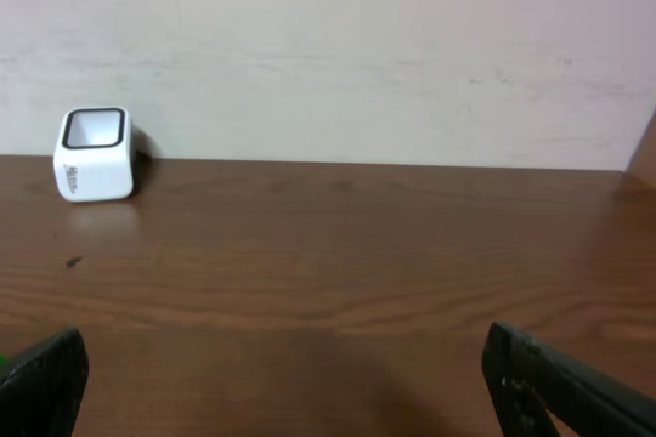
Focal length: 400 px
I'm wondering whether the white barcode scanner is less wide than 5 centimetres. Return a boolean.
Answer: False
